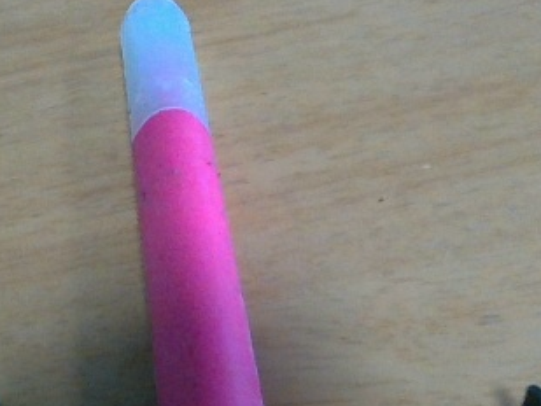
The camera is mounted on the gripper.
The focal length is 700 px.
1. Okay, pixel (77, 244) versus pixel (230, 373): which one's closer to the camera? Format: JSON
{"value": "pixel (230, 373)"}
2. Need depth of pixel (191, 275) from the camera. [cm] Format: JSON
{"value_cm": 9.7}
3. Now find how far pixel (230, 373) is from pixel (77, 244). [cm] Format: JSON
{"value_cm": 4.8}
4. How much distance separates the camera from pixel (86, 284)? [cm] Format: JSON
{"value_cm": 11.8}
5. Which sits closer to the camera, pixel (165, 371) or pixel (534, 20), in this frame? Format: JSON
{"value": "pixel (165, 371)"}
